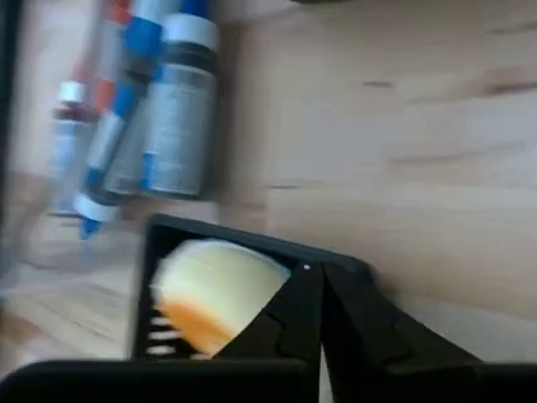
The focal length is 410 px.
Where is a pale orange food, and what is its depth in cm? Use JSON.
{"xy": [208, 291], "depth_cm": 13.7}
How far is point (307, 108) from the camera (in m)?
0.197
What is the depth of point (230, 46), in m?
0.232
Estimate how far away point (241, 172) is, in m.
0.222
